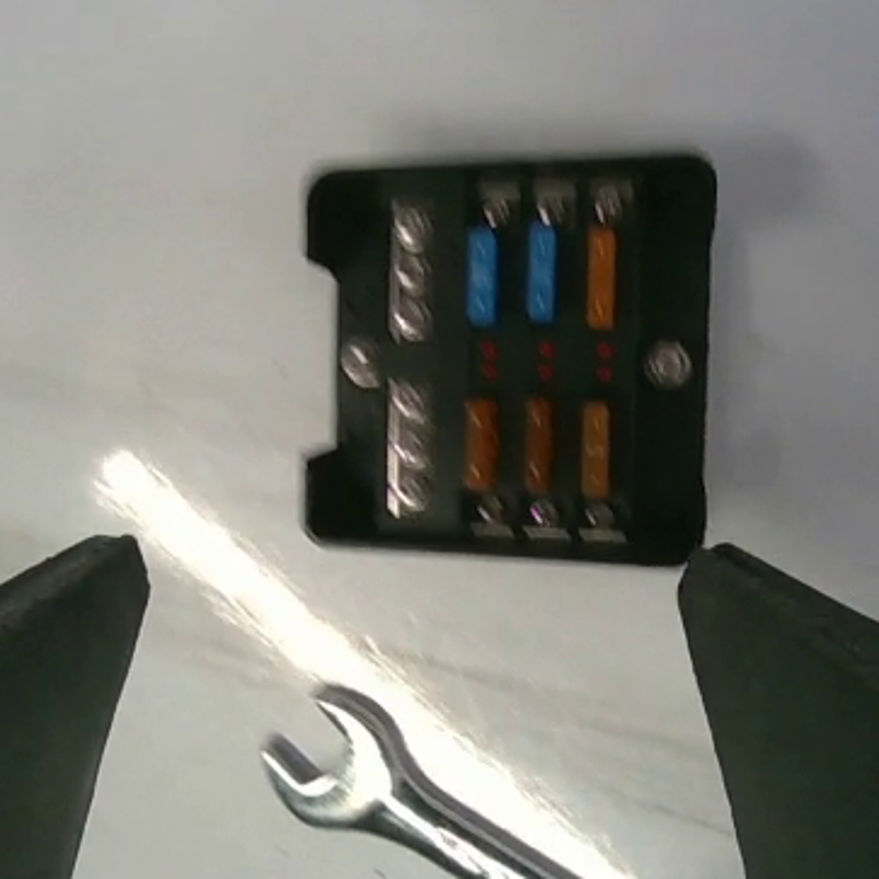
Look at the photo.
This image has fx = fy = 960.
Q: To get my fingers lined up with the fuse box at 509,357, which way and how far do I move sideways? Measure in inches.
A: Right: 0.9 in
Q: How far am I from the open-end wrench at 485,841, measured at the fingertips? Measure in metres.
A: Approximately 0.125 m
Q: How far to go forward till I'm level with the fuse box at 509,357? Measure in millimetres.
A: Approximately 65 mm
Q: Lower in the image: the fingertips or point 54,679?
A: Point 54,679
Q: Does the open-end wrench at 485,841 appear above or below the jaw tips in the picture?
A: Below
